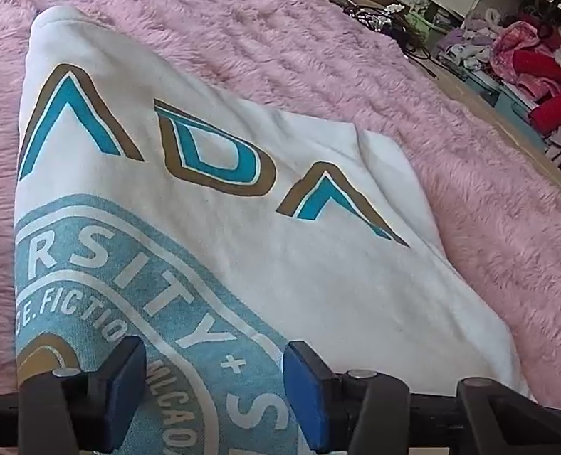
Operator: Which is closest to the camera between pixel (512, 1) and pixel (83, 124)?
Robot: pixel (83, 124)
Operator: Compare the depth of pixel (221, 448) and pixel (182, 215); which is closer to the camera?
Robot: pixel (221, 448)
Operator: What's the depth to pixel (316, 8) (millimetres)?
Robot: 822 millimeters
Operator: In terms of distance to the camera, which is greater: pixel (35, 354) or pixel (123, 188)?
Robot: pixel (123, 188)
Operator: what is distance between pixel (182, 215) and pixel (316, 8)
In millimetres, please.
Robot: 708 millimeters
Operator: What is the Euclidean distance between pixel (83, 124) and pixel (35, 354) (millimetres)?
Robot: 121 millimeters
